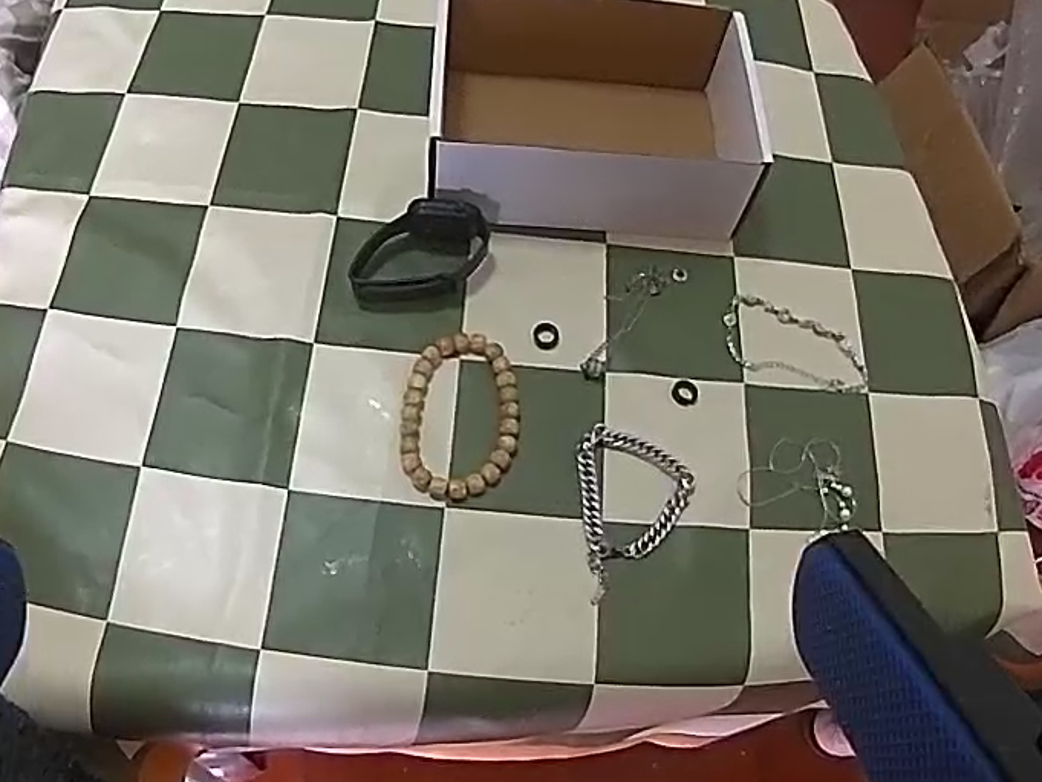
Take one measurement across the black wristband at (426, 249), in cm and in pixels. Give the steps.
Physical size: about 7.8 cm
Edge pixels: (352, 259), (489, 241)
Size in the image = sqrt((489 - 352)^2 + (259 - 241)^2) = 138 px
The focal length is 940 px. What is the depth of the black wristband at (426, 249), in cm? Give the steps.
Distance from the camera = focal length * physical size / size in the image = 940 * 7.8 / 138 = 53.1 cm
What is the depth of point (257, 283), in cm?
51.1
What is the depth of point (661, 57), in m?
0.564
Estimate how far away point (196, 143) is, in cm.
56.5
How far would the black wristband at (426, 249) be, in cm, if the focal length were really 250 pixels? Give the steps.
Distance from the camera = focal length * physical size / size in the image = 250 * 7.8 / 138 = 14.1 cm
